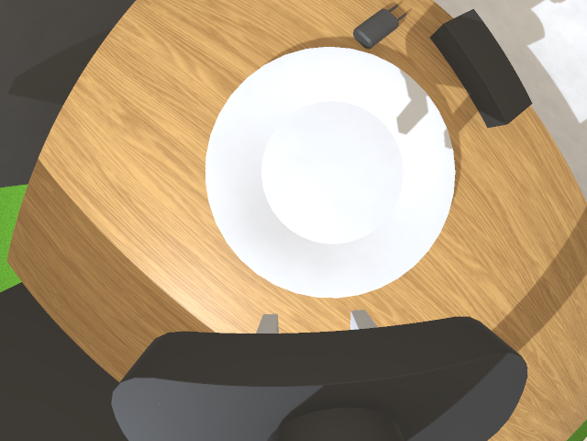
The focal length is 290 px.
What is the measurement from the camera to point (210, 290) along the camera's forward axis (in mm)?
294

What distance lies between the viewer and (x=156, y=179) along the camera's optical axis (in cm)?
27.5

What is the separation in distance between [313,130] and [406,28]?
0.15 m

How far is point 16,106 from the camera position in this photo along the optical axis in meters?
0.32

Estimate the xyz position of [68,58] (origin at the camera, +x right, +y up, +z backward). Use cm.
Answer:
(-42.4, 30.5, -36.9)

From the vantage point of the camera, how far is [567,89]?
0.38 m

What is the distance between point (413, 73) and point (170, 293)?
34.7 cm

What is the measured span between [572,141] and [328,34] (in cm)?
69.9

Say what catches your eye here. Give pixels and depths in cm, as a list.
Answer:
- plate [329, 172]: 26.5 cm
- plug [376, 28]: 22.4 cm
- block [482, 68]: 21.0 cm

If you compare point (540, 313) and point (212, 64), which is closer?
point (212, 64)

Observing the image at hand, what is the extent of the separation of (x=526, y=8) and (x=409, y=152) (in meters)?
0.46

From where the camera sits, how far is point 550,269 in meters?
0.28

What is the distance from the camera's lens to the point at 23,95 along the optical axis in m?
0.32

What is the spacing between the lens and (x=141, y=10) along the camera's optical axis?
0.24 metres

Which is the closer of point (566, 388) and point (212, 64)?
point (212, 64)

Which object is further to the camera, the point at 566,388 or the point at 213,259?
the point at 566,388

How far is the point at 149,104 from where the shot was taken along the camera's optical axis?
10.28 inches

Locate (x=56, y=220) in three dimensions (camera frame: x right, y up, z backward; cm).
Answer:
(-30.5, 0.1, -28.6)
